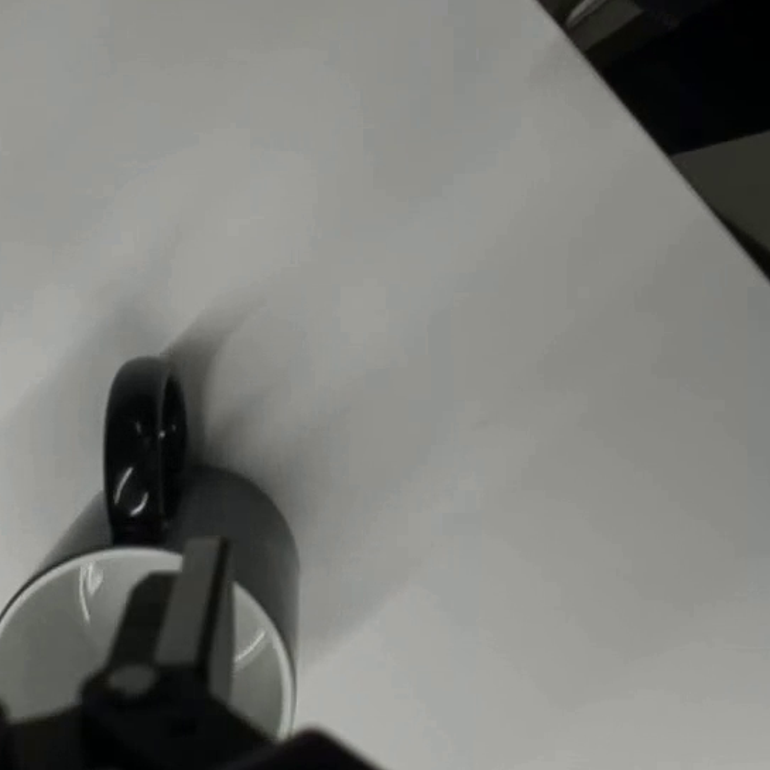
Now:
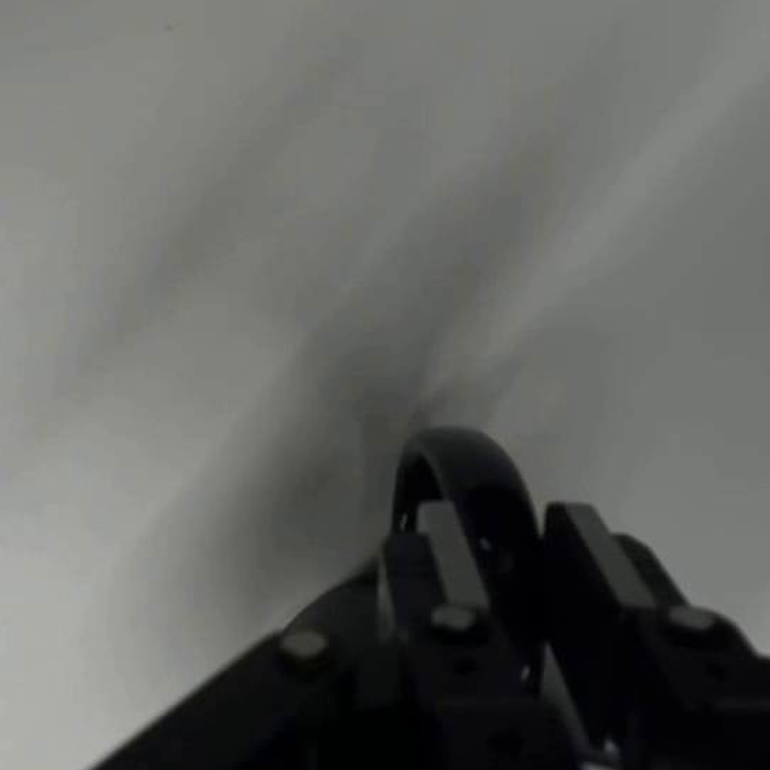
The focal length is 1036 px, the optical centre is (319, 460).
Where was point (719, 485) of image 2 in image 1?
[434, 433]
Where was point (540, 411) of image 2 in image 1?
[310, 365]
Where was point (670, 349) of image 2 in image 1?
[405, 332]
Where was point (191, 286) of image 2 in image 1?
[73, 248]
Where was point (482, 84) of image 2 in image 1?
[286, 131]
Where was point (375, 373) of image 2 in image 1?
[196, 324]
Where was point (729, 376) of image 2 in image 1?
[446, 356]
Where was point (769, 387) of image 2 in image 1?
[474, 368]
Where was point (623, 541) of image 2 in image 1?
on the gripper
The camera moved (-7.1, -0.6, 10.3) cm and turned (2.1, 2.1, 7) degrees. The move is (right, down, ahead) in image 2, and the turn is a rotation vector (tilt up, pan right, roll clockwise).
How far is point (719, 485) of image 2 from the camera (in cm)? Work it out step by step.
In image 1: (434, 433)
Lens distortion: small
With the camera's turn undone = (434, 433) rotated by (-2.1, -2.1, -7) degrees = (394, 459)
Shift in x = 394 - 719 = -325 px
Pixels from centre = 394 - 319 = 75 px
Depth = (focal length * move right - pixels from centre * move ahead) / shift = (1036 * (-7.1) - 75 * 10.3) / (-325) = (-7355.6 - 772.5) / (-325) = -8128.1 / (-325) = 25.0 cm
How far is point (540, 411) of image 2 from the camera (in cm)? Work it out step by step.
In image 1: (310, 365)
Lens distortion: small
With the camera's turn undone = (310, 365) rotated by (-2.1, -2.1, -7) degrees = (263, 407)
Shift in x = 263 - 540 = -277 px
Pixels from centre = 263 - 319 = -56 px
Depth = (focal length * move right - pixels from centre * move ahead) / shift = (1036 * (-7.1) - (-56) * 10.3) / (-277) = (-7355.6 - (-576.8)) / (-277) = -6778.8 / (-277) = 24.5 cm
